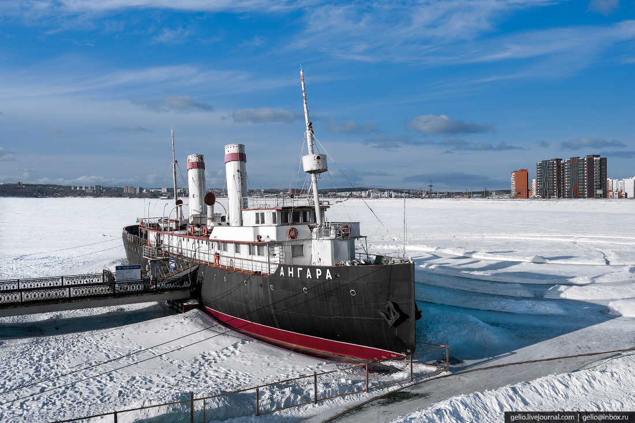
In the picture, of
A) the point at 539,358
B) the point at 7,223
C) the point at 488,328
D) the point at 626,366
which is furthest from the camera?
the point at 7,223

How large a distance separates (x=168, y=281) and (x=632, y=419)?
22.6 metres

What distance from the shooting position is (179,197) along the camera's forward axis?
125 ft

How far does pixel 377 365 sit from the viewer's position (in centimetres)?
1594

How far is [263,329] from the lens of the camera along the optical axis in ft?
62.5

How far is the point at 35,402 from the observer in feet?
41.9

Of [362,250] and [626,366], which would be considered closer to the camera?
[626,366]

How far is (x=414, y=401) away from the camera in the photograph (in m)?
11.4

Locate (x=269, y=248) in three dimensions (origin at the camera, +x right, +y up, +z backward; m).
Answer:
(-2.43, -1.86, -19.17)

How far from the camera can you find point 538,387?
11406mm

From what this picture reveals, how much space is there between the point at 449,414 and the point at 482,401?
130 cm

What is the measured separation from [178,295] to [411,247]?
27.4 meters

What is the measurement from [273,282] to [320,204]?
17.1 ft

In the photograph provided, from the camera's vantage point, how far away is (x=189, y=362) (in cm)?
1620

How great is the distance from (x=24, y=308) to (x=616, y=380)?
2519cm

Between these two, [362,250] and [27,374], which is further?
[362,250]

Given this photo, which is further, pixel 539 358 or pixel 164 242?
pixel 164 242

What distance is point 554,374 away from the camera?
485 inches

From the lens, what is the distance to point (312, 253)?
19031mm

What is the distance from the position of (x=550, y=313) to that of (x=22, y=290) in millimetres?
28538

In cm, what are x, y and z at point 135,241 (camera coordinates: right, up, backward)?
(-1761, -291, -3691)

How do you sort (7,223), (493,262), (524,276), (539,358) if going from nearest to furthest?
(539,358) → (524,276) → (493,262) → (7,223)

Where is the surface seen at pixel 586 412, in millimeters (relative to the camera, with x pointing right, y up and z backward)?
(7121, -5324, -10086)
